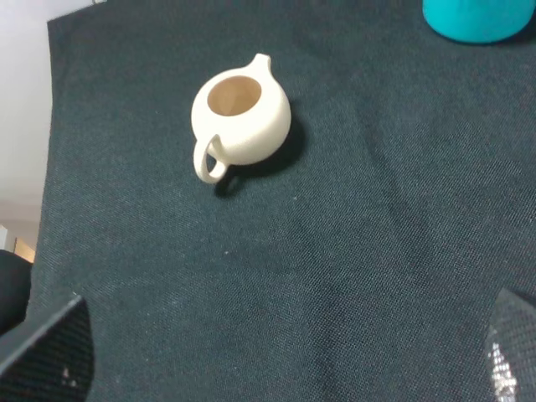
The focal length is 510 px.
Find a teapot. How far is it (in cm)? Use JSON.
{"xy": [240, 119], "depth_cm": 42.0}
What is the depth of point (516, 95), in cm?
45.7
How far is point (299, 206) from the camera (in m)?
0.433
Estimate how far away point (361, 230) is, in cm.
41.0
